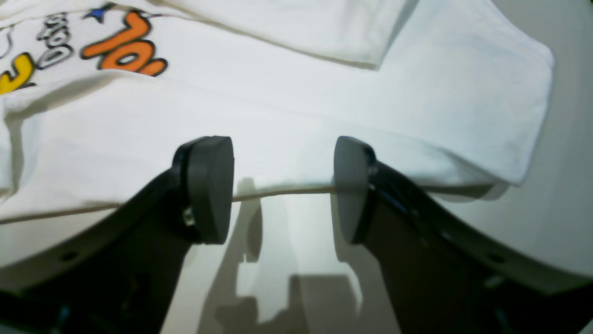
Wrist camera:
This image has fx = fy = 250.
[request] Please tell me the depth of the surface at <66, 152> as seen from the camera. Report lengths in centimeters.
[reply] 19.9
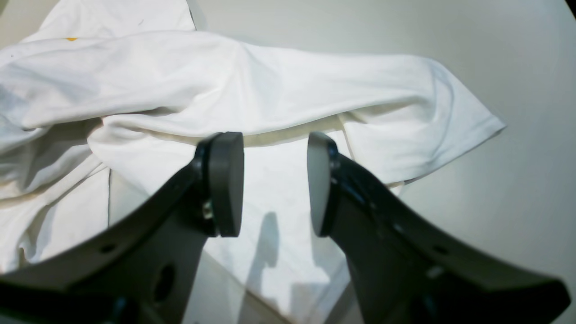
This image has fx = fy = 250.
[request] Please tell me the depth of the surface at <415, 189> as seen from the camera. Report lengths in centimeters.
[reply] 22.5
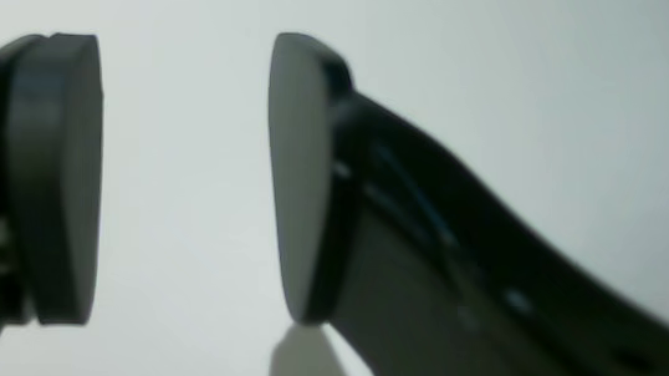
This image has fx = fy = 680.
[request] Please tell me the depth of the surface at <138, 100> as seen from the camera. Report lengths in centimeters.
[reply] 25.4
